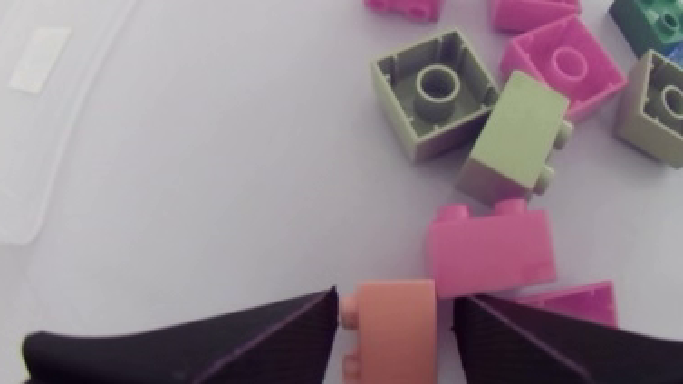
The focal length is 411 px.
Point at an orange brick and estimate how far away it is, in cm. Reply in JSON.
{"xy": [395, 350], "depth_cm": 9.7}
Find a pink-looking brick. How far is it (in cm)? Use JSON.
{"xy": [488, 244], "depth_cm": 10.0}
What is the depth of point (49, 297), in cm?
12.4
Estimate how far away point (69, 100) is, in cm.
14.6
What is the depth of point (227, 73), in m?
0.147
